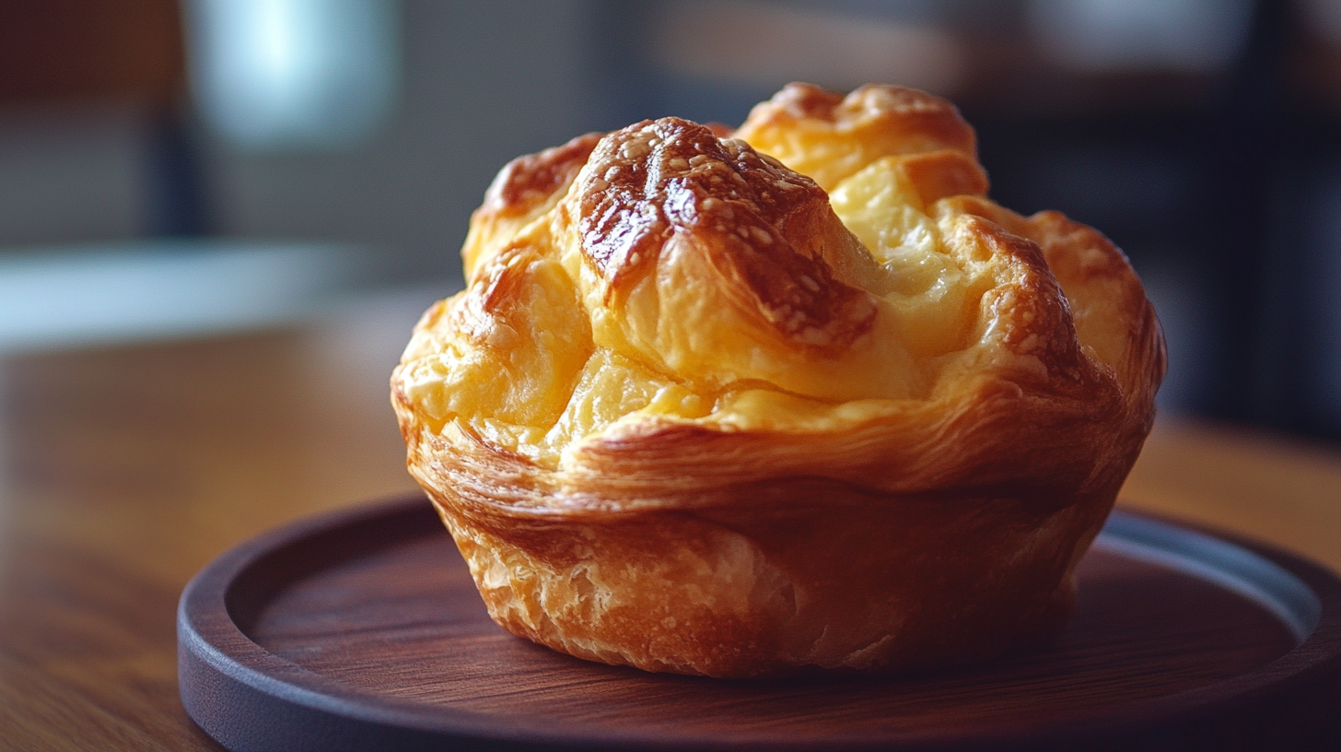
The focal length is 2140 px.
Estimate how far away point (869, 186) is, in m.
0.29
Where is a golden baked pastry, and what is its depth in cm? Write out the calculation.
Position in the image: (778, 396)
Edge pixels: (391, 396), (1153, 391)
Size in pixels = sqrt((1153 - 391)**2 + (396 - 391)**2) = 762 px
Physical size ~ 9.5 cm
Distance from the camera = focal length * physical size / size in pixels = 2140 * 9.5 / 762 = 26.7 cm
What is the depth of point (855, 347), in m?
0.26
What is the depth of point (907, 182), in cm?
29.1
